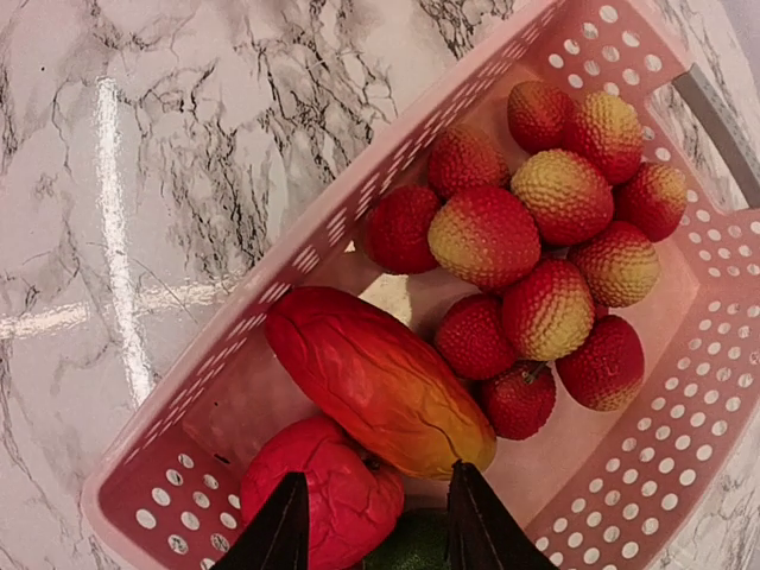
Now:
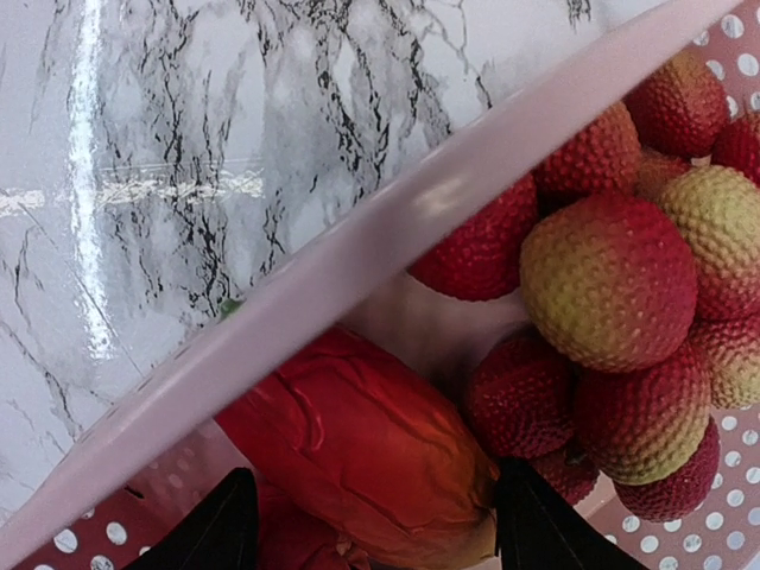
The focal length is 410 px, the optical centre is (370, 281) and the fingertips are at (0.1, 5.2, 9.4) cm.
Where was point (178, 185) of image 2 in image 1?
[242, 234]
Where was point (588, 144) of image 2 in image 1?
[462, 164]
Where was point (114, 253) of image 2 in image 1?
[204, 281]
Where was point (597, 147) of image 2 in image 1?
[468, 164]
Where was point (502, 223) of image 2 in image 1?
[417, 221]
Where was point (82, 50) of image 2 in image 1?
[166, 159]
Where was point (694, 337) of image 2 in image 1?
[571, 259]
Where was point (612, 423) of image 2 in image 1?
[517, 317]
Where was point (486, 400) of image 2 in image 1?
[448, 334]
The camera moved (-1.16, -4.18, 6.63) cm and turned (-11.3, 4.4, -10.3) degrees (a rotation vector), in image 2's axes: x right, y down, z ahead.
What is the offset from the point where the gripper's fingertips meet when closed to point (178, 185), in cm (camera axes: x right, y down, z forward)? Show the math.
Match in image 1: (242, 234)
Lens distortion: significant, but it mostly cancels in the depth
Corrected for the turn = (242, 234) rotated by (11.3, -4.4, 10.3) degrees = (218, 119)
Parallax in y = 119 - 185 = -66 px
Pixels from centre = 119 - 281 = -162 px
Depth = (focal length * move down - pixels from centre * move ahead) / parallax = (410 * (-4.18) - (-162) * 6.63) / (-66) = (-1713.8 - (-1074.06)) / (-66) = -639.74 / (-66) = 9.7 cm
Right of the camera: about -5.0 cm
Down from the camera: about -2.5 cm
From the fingertips = (right, down, depth) - fingertips = (-5.0, -2.5, 9.7) - (0.1, 5.2, 9.4) = (-5.1, -7.7, 0.3) cm
Between the fingers? no
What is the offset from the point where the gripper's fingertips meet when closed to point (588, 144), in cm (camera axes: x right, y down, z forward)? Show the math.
Match in image 1: (462, 164)
Lens distortion: too large to triangulate
Depth by eye: about 7.7 cm
Right of the camera: about 4.7 cm
Down from the camera: about -3.0 cm
From the fingertips = (right, down, depth) - fingertips = (4.7, -3.0, 7.7) - (0.1, 5.2, 9.4) = (4.6, -8.2, -1.7) cm
Between the fingers? no
